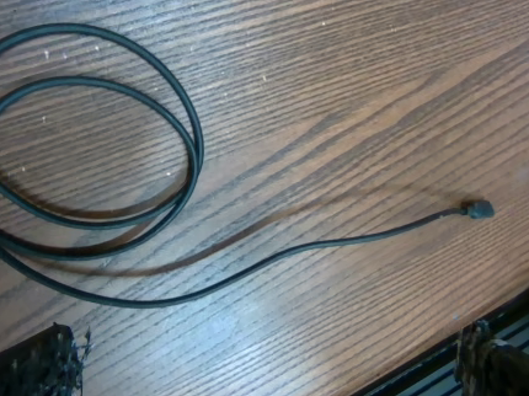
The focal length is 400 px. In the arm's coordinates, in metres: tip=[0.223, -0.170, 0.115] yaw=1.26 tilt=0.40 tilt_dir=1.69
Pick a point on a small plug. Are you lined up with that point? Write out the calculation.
Small plug: pixel (479, 208)
Going straight down, the gripper lands at: (186, 207)
Gap right in the picture: about 0.201 m
Gap up in the picture: about -0.021 m
Picture right, in the arm's axes = (cos(yaw), sin(yaw)) = (cos(1.26), sin(1.26)) = (0.306, 0.952)
Picture up, in the arm's axes = (-sin(yaw), cos(yaw)) = (-0.952, 0.306)
Move = gap right * picture right + gap up * picture up = 0.201 * (0.306, 0.952) + (-0.021) * (-0.952, 0.306) = (0.081, 0.185) m
New position = tip + move = (0.223, -0.170) + (0.081, 0.185) = (0.304, 0.015) m
Length of the move = sqrt(0.081^2 + 0.185^2) = 0.202 m
Lined up (within 0.02 m)? 0.202 >= 0.02, so no
